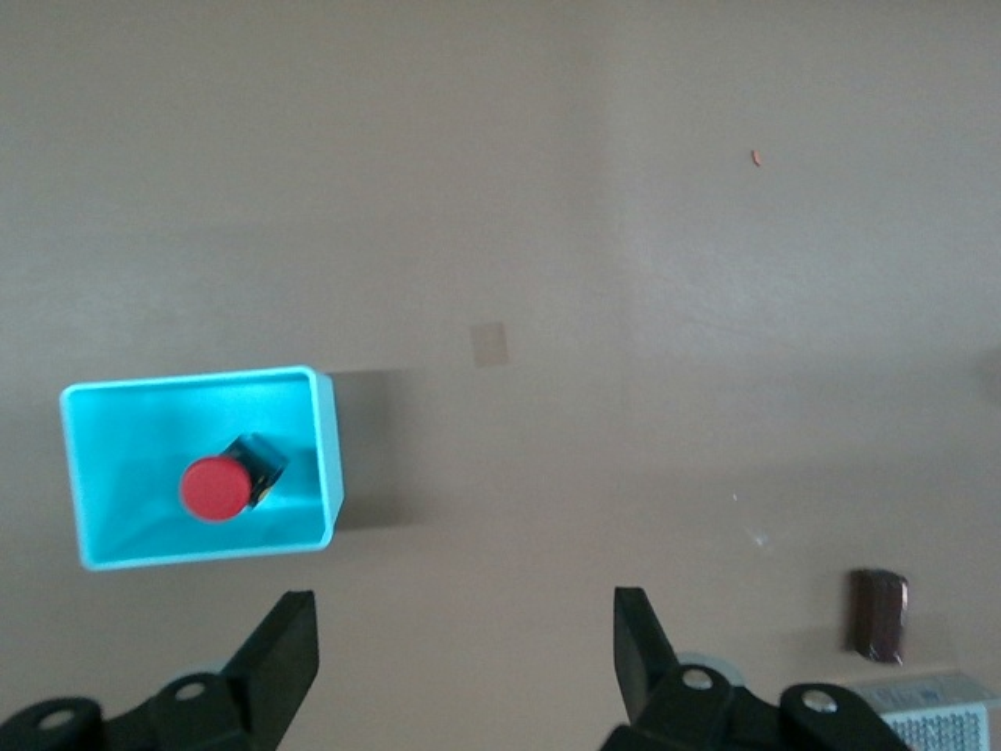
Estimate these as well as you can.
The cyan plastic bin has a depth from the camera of 40.8 cm.
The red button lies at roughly 34.3 cm from the camera.
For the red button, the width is 3.9 cm.
